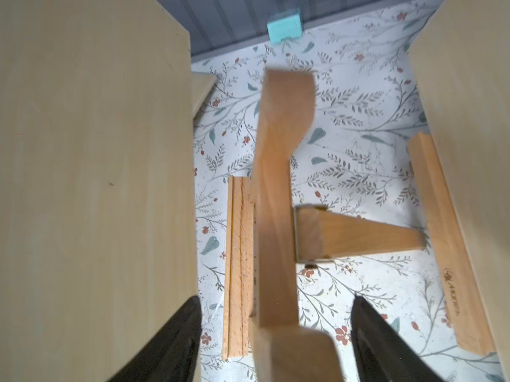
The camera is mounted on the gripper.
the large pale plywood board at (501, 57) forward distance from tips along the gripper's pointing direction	5.1 inches.
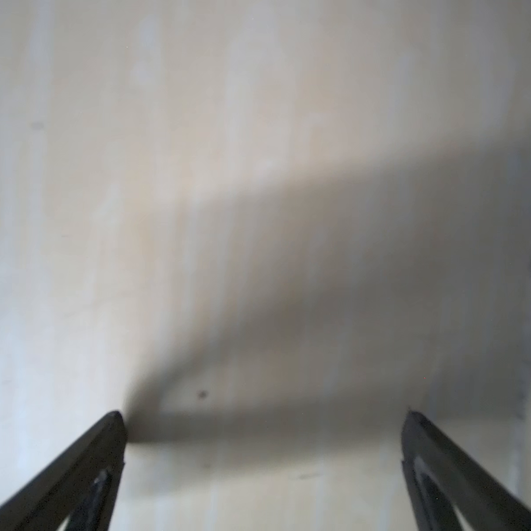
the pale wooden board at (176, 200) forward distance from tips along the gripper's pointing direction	1.3 inches.
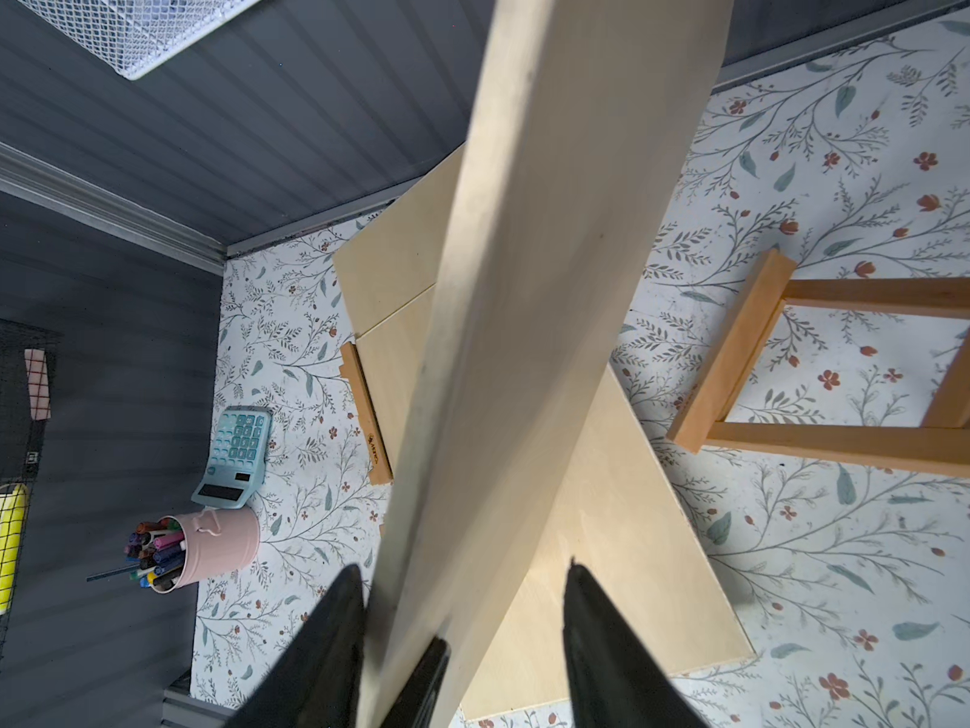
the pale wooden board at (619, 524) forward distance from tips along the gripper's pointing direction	8.8 inches.
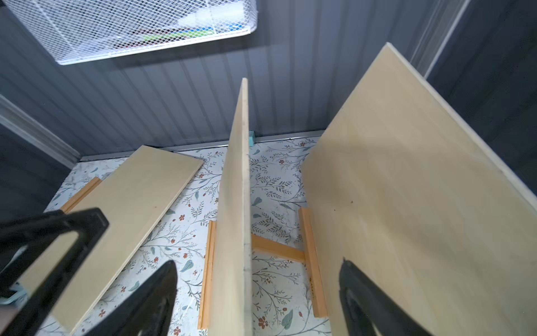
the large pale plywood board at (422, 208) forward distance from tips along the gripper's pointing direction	3.9 inches.
